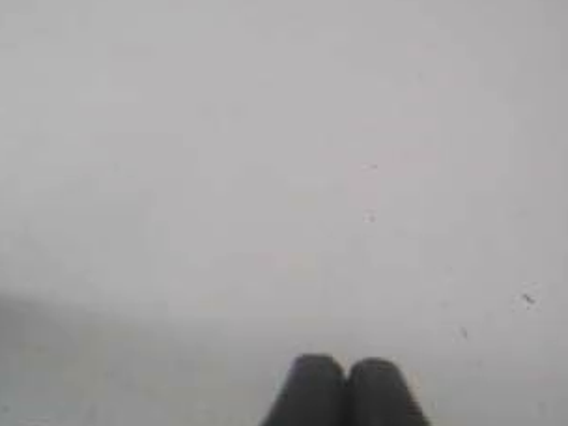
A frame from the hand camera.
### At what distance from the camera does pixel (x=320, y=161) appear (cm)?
44.1 cm or so.

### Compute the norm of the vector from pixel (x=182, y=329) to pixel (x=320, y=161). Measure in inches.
The distance is about 4.9 in.

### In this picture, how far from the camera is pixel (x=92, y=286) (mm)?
370 mm, roughly.

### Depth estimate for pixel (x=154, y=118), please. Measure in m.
I'd say 0.466 m.

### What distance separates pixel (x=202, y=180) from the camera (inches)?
Somewhere near 16.8 in.

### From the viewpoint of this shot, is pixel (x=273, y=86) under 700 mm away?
Yep

